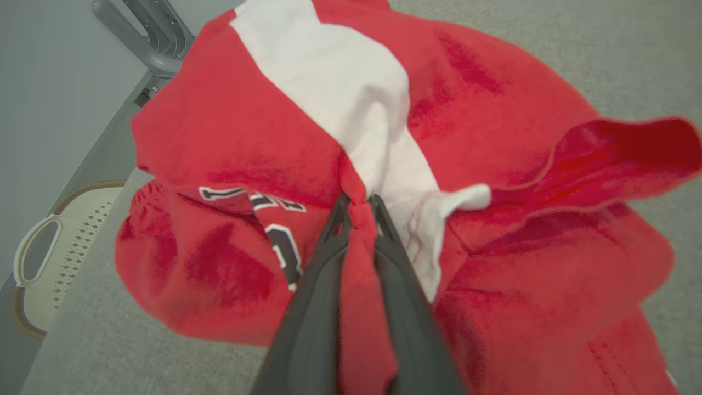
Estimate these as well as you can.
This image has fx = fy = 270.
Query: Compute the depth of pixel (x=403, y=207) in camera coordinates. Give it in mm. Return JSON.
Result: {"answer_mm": 101}
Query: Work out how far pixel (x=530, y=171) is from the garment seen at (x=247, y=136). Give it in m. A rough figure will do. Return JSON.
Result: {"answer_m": 0.10}
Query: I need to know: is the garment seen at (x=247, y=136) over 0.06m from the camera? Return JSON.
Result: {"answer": true}
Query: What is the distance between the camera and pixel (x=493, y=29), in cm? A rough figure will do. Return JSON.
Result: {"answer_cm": 17}
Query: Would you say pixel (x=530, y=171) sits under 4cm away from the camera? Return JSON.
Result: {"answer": false}
